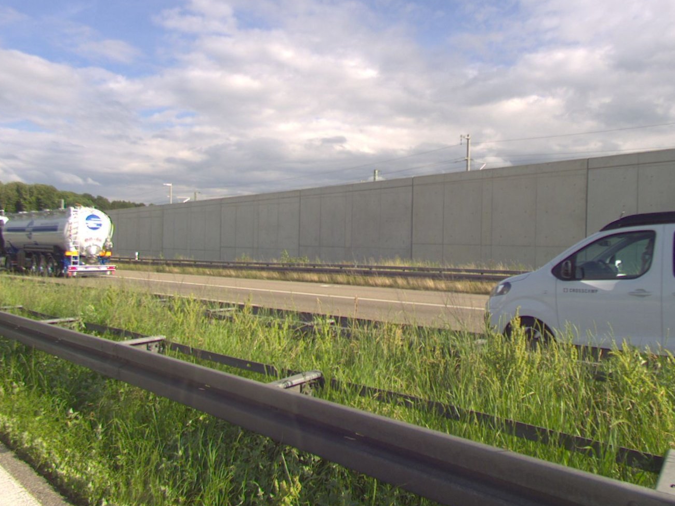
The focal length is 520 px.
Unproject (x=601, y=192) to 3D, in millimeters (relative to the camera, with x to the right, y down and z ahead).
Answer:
(11934, -2661, 22649)

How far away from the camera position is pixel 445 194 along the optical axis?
2848 cm

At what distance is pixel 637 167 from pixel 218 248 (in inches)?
1280

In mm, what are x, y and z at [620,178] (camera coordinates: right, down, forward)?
(12530, -3181, 22086)

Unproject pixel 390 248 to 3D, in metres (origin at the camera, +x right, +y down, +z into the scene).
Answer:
(3.25, -0.29, 31.34)

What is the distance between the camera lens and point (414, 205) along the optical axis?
29984 millimetres

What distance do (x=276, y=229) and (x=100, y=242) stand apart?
45.6 ft

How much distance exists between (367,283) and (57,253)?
1751 cm

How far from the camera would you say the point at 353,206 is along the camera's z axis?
3343 cm

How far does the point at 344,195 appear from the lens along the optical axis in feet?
112

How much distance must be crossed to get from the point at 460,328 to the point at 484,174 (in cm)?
1786

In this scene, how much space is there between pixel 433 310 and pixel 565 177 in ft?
44.8

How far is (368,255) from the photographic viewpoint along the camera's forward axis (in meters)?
32.6

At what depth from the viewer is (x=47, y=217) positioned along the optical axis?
102 feet

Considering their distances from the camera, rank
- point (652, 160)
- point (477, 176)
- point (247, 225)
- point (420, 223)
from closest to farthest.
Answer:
point (652, 160) → point (477, 176) → point (420, 223) → point (247, 225)

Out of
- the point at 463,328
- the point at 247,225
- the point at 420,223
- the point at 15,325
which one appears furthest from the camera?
the point at 247,225

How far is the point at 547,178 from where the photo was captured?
24356mm

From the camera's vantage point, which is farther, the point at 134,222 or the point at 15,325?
the point at 134,222

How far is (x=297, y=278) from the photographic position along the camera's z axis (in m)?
27.9

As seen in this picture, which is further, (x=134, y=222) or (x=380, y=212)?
(x=134, y=222)

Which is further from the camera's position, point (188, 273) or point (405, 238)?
point (188, 273)

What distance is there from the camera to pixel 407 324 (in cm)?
1099

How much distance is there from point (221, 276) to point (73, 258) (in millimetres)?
8059
